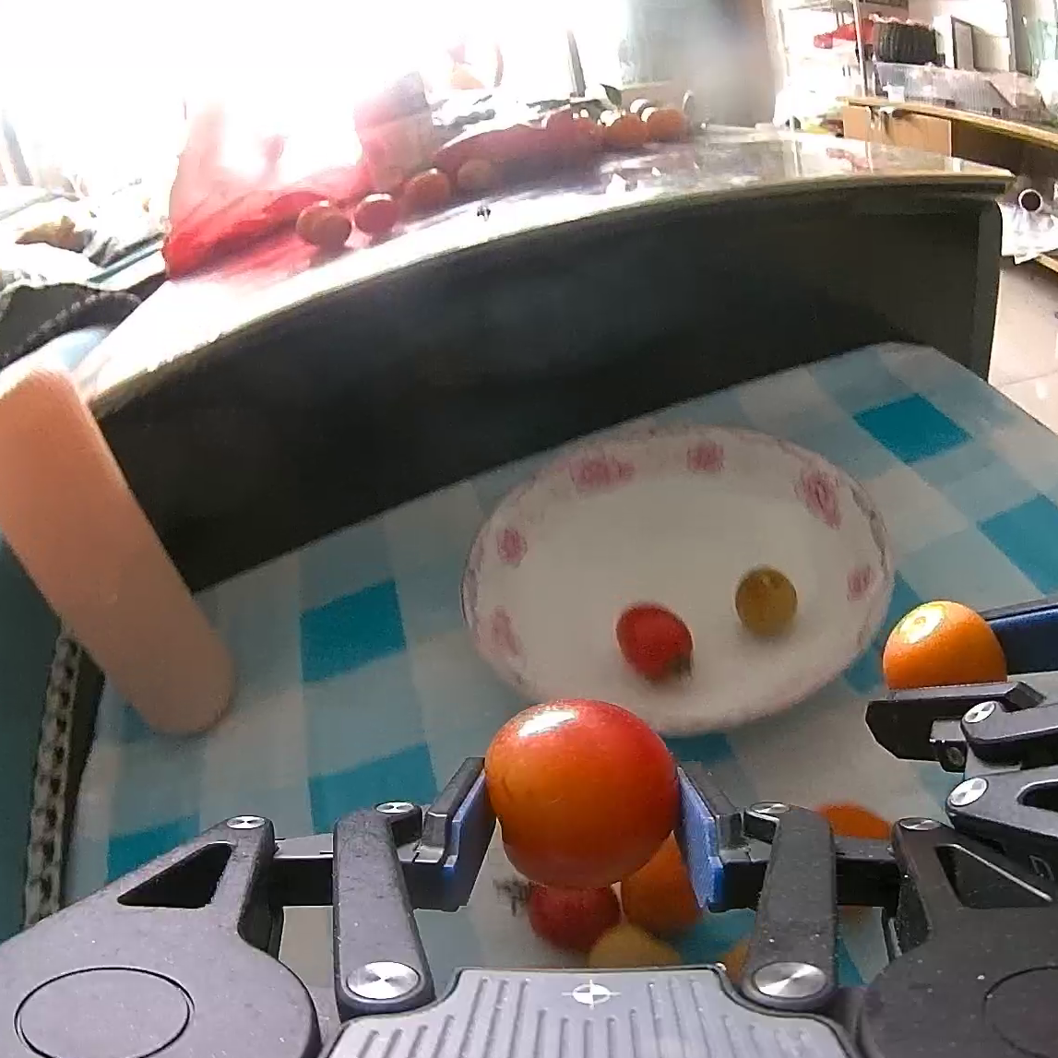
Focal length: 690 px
Looking at the red cherry tomato located at (656, 641), how wide is it? (Unit: millimeters) Tell me briefly.

I'd estimate 27 mm.

How far away from the viewer does the red cherry tomato located at (656, 641) sit? (Unit: millimeters) Tell me briefly.

255 mm or so.

